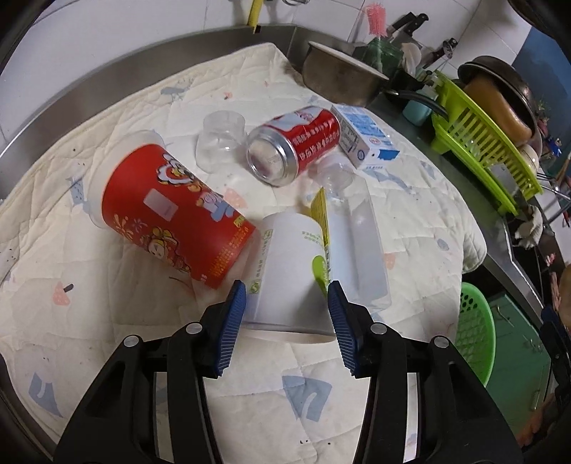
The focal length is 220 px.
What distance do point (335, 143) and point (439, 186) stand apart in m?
0.248

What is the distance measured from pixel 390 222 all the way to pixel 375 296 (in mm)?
101

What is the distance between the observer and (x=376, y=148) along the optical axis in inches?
9.94

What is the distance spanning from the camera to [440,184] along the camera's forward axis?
13.32 inches

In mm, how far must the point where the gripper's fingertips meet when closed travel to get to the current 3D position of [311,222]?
52

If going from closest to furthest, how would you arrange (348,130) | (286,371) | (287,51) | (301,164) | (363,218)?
(286,371)
(301,164)
(363,218)
(348,130)
(287,51)

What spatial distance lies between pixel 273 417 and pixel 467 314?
0.501 metres

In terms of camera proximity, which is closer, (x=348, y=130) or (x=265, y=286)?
(x=265, y=286)

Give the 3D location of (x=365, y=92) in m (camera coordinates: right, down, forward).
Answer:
(0.153, -0.272, 0.353)

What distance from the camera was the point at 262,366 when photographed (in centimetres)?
14.7

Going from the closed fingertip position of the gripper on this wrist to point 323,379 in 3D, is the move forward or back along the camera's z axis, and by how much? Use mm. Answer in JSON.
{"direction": "forward", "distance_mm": 20}

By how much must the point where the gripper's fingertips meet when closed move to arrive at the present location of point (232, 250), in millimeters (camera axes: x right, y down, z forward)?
(-34, -23, 2)

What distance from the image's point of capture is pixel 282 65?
404mm

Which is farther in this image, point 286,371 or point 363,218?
point 363,218

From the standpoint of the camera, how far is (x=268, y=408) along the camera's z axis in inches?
5.10

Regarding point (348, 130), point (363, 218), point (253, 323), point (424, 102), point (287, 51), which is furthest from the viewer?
point (287, 51)

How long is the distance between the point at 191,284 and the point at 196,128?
205mm

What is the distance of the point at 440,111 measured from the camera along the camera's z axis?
346 millimetres

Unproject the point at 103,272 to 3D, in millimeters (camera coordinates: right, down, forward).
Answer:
(-164, 37, 143)

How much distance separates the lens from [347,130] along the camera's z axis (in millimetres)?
275

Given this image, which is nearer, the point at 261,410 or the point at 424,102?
the point at 261,410

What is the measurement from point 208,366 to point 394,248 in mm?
230

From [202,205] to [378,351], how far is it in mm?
123

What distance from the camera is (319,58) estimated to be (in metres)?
0.315

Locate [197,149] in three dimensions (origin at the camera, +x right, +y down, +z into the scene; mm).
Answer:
(-106, -96, 234)

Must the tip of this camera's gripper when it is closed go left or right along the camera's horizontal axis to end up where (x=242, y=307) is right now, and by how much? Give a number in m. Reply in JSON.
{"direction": "left", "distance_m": 0.023}

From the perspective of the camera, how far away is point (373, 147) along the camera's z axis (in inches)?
9.87
